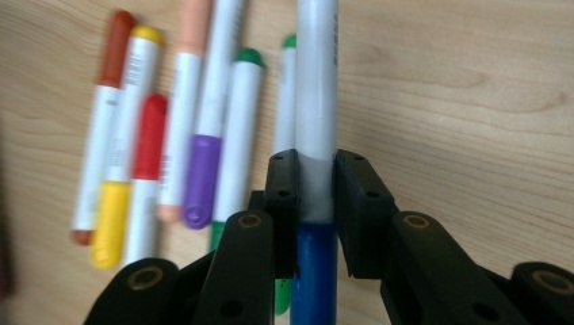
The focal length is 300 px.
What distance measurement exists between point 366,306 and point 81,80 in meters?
0.21

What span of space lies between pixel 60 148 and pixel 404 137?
205 mm

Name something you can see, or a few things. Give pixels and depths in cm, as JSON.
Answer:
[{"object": "blue-capped white plastic marker", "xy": [316, 109], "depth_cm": 9.8}]

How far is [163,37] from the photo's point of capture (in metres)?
0.18

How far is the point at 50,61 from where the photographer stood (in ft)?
0.64

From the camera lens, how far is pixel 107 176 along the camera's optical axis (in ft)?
0.52

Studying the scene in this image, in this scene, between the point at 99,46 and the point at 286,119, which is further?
the point at 99,46

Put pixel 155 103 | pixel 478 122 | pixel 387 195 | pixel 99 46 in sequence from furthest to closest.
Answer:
pixel 99 46, pixel 155 103, pixel 478 122, pixel 387 195

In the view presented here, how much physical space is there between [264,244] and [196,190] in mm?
93

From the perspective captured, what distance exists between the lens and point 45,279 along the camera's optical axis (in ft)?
0.58

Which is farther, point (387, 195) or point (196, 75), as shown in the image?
point (196, 75)

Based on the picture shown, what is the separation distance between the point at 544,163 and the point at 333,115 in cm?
10.5

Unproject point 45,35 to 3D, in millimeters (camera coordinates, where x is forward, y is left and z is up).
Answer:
(197, 162, 85)

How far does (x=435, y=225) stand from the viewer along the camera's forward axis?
2.73 inches

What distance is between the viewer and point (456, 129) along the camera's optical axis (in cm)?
13.9

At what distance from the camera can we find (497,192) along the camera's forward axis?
0.437 ft

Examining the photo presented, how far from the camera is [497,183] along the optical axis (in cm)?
13.3

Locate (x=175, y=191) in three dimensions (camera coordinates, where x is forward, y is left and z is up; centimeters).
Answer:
(15.0, 5.7, -1.5)
